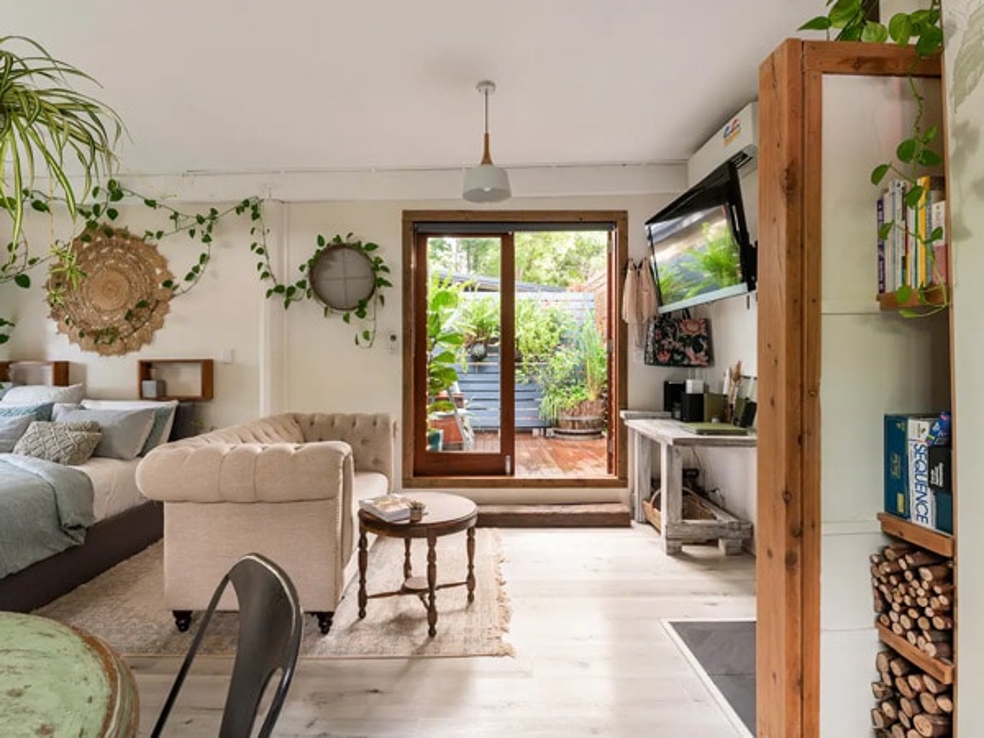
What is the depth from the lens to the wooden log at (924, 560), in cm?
134.8
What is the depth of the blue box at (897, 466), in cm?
140.3
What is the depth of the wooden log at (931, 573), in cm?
128.7
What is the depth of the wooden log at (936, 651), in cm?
125.6
